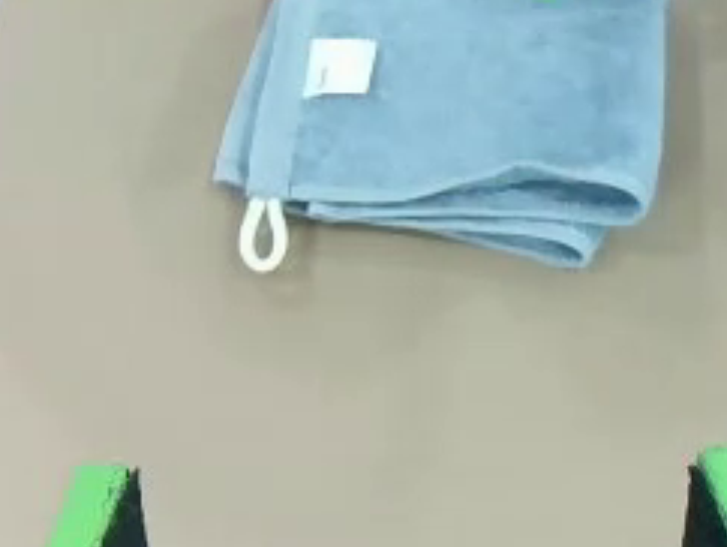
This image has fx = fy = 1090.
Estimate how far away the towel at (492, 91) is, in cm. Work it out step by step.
Actual size ≈ 19.6 cm
Opposite edges: (255, 50), (663, 122)
Apparent size = √((663 − 255)² + (122 − 50)²) = 414 px
Distance from the camera = focal length × actual size / apparent size = 1090 × 19.6 / 414 = 51.6 cm
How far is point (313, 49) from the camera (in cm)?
51.2
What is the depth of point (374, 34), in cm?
52.1
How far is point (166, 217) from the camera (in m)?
0.48
